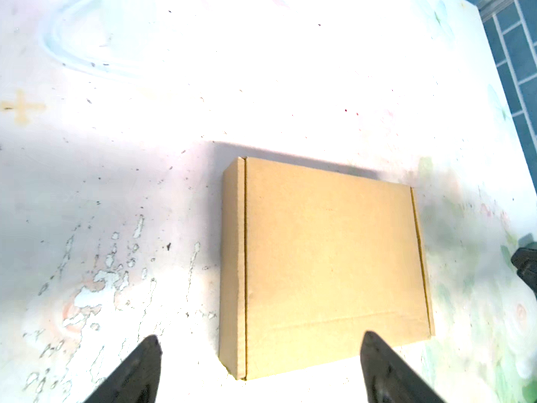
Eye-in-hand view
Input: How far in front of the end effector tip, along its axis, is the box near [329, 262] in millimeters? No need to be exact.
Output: Roughly 102 mm
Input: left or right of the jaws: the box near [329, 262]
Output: Right
